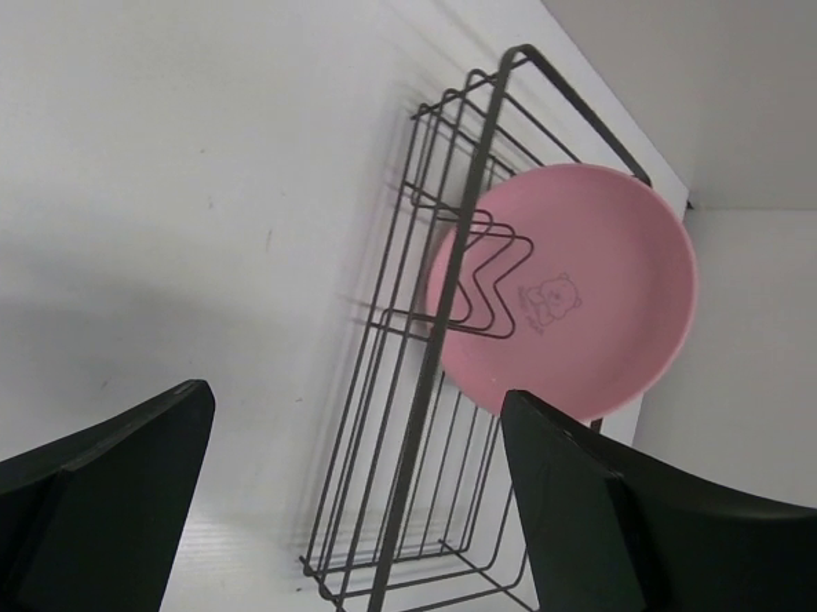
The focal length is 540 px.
The lateral correction needed for the pink plate at (594, 323) is to the right.
Centering the tool tip on the dish rack at (414, 557) calls for a sideways translation of 4.0 cm to the right.
The gripper's remaining advance to be level with the pink plate at (594, 323) is 18.0 cm.
Counting only the direction the gripper points, the dish rack at (414, 557) is ahead of the jaw tips by 7.6 cm.
